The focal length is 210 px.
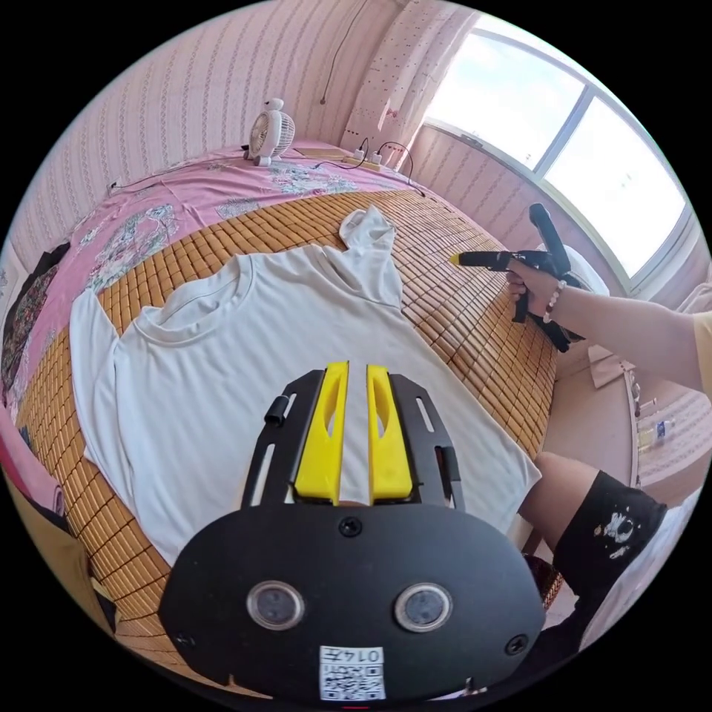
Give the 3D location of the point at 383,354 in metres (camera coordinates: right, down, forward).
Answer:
(0.040, -0.015, 0.323)

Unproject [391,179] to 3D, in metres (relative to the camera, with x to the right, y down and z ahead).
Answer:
(0.172, -0.914, 0.789)

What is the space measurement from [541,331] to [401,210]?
0.62 metres

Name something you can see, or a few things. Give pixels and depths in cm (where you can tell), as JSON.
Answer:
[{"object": "bamboo mat", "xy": [475, 334], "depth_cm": 40.7}, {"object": "shirt", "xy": [245, 371], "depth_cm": 26.2}, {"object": "bed", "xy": [185, 193]}]

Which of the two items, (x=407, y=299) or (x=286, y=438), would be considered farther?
(x=407, y=299)

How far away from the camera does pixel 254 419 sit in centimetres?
24.0

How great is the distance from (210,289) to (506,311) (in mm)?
706

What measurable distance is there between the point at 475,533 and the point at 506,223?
1.76 meters

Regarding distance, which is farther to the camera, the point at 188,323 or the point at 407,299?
the point at 407,299

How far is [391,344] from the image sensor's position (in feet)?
1.09

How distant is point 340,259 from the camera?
1.261 ft

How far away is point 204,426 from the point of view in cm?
21.7

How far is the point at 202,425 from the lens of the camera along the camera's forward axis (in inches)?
8.54

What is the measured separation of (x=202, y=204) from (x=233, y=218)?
18.0 cm

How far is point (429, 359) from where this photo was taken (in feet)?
1.09

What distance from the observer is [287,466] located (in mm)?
65

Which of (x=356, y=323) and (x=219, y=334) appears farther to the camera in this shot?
(x=356, y=323)

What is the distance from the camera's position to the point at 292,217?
17.35 inches
